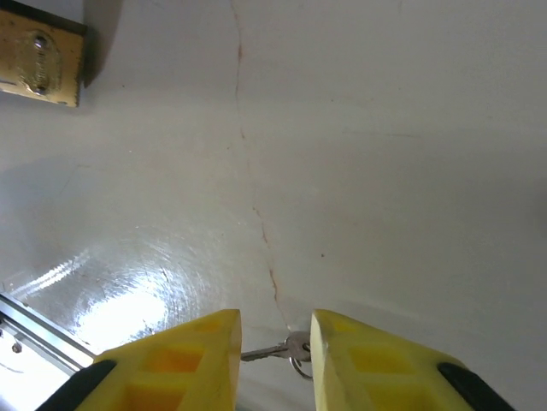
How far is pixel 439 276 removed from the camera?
0.292ft

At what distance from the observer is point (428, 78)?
7.2 centimetres

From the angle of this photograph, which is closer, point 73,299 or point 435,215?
point 435,215

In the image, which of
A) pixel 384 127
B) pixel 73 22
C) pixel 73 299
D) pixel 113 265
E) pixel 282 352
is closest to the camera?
pixel 384 127

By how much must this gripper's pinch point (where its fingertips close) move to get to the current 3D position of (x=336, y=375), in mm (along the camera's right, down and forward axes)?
(10, -3, -33)

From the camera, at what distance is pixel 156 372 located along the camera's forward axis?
0.200 ft

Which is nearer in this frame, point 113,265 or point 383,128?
point 383,128

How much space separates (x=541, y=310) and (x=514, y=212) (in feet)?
0.087

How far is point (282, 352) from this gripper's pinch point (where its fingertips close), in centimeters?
4.7

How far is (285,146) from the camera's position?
0.315ft

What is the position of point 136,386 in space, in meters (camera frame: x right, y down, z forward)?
(-0.024, 0.032, 0.059)

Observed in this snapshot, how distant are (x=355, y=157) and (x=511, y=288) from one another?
0.050 metres

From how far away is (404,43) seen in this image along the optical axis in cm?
7.2

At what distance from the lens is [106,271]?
0.592 feet

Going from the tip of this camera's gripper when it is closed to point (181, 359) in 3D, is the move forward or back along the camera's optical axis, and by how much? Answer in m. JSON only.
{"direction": "back", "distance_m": 0.021}

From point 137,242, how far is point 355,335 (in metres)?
0.114

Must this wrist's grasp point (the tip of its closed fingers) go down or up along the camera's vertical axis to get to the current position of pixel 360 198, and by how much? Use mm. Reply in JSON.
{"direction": "up", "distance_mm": 36}

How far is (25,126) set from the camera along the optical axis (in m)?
0.162

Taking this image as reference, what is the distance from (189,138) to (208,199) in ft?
0.074

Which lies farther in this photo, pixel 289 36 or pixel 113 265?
pixel 113 265

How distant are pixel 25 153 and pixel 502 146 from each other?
0.674 feet

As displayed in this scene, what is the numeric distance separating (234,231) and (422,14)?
0.275ft

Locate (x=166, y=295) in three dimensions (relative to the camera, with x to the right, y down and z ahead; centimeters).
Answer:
(-5.0, 4.4, 16.0)

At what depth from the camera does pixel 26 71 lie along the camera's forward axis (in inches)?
4.30

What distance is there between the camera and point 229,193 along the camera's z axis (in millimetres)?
114

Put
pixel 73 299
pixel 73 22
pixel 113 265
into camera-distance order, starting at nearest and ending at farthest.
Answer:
pixel 73 22 < pixel 113 265 < pixel 73 299

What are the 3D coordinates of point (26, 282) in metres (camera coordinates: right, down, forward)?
(-0.184, 0.059, 0.250)
